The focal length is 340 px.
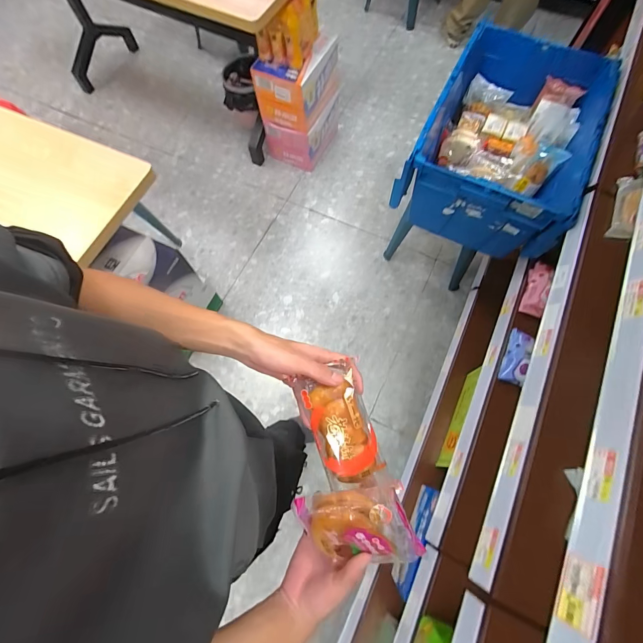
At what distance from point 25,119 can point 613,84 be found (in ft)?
5.458

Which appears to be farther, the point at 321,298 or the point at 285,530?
the point at 321,298

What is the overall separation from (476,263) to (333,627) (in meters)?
1.487

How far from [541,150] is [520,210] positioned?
33.0 cm

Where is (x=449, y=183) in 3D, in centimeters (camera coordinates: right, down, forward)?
(33.0, -35.6, 88.3)

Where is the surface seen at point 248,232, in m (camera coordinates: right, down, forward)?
(-0.352, -0.431, 1.654)

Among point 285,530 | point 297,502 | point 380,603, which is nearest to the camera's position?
point 297,502

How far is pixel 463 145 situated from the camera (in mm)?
1114

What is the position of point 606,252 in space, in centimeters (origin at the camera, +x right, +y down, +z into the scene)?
(65.3, -15.8, 78.4)

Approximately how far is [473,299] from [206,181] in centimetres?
144.1

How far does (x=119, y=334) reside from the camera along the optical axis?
315mm

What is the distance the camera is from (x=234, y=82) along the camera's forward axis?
5.523 ft

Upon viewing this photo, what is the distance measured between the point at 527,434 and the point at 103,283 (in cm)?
71.5

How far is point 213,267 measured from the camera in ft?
5.344

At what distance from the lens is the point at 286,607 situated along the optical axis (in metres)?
0.385

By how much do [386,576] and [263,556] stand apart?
410 millimetres

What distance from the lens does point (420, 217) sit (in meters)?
1.095

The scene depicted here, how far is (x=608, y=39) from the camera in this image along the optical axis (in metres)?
1.349

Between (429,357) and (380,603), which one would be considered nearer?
(380,603)

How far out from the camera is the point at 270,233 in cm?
169.3

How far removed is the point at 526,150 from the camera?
1.062 meters

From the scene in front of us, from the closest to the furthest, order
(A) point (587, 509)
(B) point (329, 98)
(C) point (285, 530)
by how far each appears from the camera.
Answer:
1. (A) point (587, 509)
2. (C) point (285, 530)
3. (B) point (329, 98)

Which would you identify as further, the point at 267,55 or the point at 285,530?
the point at 267,55
